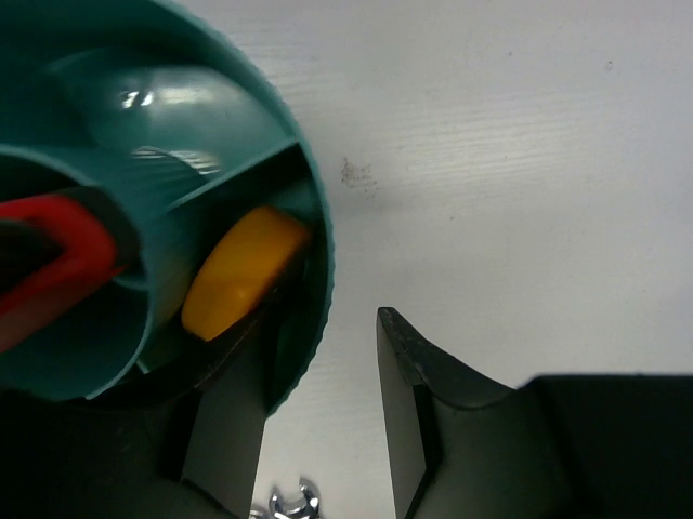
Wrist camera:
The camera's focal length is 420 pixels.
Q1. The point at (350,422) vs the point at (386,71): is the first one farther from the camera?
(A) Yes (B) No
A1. (A) Yes

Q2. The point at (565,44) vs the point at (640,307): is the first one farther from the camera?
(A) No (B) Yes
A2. (A) No

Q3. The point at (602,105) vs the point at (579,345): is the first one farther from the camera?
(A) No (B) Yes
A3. (A) No

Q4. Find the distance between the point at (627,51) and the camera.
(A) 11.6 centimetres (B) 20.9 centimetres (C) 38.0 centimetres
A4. (B) 20.9 centimetres

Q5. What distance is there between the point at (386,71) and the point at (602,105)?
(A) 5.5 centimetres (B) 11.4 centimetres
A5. (B) 11.4 centimetres

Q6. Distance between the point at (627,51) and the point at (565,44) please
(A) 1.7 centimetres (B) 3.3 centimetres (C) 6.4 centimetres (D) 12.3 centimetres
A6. (B) 3.3 centimetres

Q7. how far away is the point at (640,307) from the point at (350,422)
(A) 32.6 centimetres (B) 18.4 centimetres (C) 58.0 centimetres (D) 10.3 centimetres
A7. (B) 18.4 centimetres

